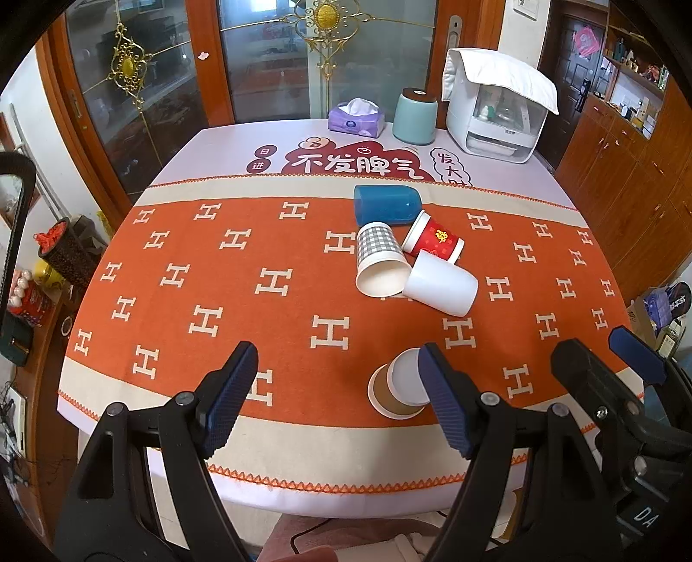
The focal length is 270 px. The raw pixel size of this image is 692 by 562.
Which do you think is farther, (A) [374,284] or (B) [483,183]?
(B) [483,183]

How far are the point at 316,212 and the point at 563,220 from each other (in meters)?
0.822

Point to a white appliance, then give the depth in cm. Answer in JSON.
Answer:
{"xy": [497, 116], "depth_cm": 67.3}

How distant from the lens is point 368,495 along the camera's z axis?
11.45 inches

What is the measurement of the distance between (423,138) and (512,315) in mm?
641

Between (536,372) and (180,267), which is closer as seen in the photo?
(536,372)

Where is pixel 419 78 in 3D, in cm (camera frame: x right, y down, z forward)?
(31.5, -77.2, 81.0)

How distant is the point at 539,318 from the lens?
459 millimetres

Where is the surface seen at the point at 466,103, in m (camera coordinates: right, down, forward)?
(0.411, -0.553, 0.666)

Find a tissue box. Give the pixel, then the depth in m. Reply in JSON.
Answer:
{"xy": [356, 120], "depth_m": 0.789}

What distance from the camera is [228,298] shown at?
0.477 meters

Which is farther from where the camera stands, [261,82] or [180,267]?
[261,82]

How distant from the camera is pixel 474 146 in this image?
30.50 inches

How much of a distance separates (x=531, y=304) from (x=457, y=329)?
21.5cm

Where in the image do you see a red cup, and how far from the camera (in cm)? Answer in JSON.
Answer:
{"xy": [432, 240], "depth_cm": 42.9}

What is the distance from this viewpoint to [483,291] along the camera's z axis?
1.628 ft

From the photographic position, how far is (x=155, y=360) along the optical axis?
0.390 m

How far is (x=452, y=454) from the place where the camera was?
0.328 m

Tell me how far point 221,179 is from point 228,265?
33.1 cm

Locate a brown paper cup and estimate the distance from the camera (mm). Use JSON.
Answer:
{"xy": [396, 391], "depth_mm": 289}

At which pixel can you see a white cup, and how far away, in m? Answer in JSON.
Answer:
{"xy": [440, 283], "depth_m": 0.392}

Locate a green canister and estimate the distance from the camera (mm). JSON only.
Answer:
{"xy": [414, 115], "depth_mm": 721}

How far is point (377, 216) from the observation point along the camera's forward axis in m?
0.516
